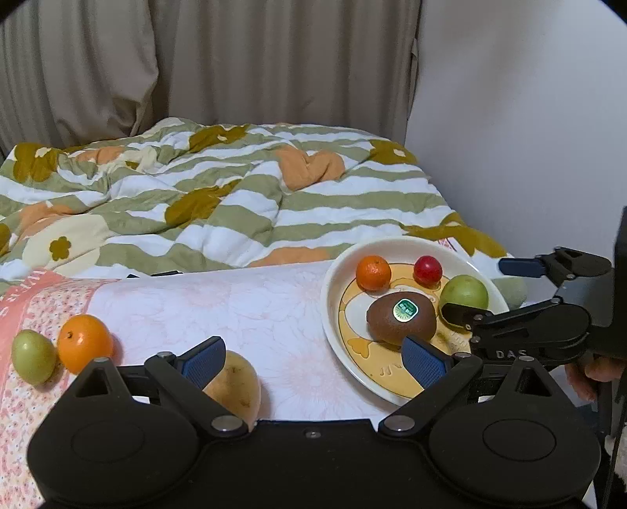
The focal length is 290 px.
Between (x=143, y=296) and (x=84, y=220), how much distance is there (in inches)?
20.31

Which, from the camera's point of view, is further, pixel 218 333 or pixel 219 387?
pixel 218 333

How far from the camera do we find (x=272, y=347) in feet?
0.834

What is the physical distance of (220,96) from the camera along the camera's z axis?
3.598ft

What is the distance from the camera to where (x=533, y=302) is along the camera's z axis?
645mm

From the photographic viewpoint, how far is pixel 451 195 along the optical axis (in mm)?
982

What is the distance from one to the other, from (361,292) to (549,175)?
666 millimetres

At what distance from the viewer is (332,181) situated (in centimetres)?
81.6

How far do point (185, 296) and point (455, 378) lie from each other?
26.7cm

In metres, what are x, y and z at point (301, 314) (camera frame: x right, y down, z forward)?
(-0.012, 0.039, 0.281)

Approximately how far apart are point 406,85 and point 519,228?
80.8cm

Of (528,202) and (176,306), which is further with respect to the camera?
(528,202)

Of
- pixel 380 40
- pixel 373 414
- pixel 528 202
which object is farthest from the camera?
pixel 380 40

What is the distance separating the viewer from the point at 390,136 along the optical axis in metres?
1.259

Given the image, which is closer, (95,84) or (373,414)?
(373,414)

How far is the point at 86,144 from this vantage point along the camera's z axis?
3.033 ft

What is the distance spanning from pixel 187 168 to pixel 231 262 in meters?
0.457

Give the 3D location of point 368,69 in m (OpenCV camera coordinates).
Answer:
(0.249, -0.934, 1.088)

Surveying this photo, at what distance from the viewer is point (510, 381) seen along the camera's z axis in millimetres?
73

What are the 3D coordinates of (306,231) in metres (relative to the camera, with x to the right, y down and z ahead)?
(-0.016, -0.093, 0.657)

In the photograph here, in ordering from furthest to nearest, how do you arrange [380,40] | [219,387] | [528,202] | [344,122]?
1. [344,122]
2. [380,40]
3. [528,202]
4. [219,387]

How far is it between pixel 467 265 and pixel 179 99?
1297 mm

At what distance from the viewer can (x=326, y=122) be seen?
50.31 inches
